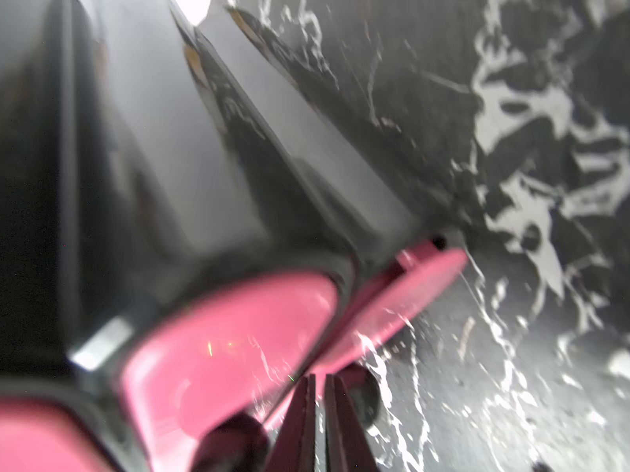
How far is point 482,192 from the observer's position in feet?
0.332

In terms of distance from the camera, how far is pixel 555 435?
91mm

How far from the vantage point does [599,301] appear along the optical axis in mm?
78

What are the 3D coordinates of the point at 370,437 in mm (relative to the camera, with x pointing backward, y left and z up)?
(-73, -15, -53)

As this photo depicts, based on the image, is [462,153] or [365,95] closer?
[462,153]

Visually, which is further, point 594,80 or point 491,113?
point 491,113

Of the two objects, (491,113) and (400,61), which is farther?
(400,61)

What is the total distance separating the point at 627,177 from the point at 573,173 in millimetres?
11

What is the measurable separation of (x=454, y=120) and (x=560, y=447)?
4.64 inches

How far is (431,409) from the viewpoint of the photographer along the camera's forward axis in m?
0.130

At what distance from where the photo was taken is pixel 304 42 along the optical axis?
7.15 inches

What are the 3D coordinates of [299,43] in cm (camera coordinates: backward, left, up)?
(-18.6, 1.0, 12.5)

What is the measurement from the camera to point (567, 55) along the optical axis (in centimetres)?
7.8

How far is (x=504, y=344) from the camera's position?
0.330 feet

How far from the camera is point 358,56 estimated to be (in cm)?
14.3

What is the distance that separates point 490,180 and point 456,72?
0.043 meters

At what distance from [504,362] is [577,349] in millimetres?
24
